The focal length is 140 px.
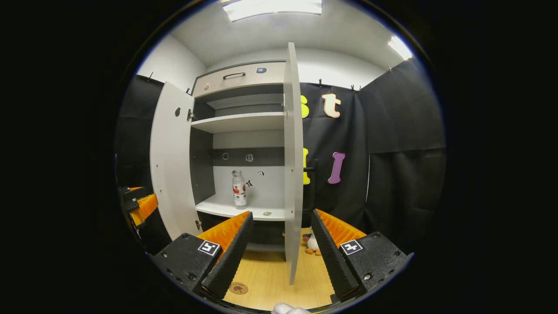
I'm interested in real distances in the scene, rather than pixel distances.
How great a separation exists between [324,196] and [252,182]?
68.5 centimetres

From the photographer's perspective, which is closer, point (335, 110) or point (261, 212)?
point (261, 212)

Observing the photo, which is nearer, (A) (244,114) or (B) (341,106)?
(A) (244,114)

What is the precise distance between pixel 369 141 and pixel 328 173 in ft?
1.898

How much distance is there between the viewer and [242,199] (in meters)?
0.676

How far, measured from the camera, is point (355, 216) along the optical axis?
1219mm

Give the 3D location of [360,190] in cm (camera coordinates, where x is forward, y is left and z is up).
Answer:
(120.1, -83.5, -21.9)

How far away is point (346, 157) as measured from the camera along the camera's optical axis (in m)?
1.171

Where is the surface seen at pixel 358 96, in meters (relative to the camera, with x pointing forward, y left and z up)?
(1.131, -0.885, 0.888)

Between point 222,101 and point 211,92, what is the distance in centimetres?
13.2

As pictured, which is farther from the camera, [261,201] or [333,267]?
[261,201]

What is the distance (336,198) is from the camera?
3.927 feet

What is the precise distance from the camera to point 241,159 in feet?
2.789

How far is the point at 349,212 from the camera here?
1.217m

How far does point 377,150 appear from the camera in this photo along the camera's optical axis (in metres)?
1.075

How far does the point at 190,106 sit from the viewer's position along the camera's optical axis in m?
0.596

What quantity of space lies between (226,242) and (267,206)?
2.128 feet

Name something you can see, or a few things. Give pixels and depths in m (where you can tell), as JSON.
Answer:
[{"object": "clear bottle", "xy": [238, 188]}, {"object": "small toy duck", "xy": [310, 244], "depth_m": 0.692}, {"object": "round brown coaster", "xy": [238, 288]}]
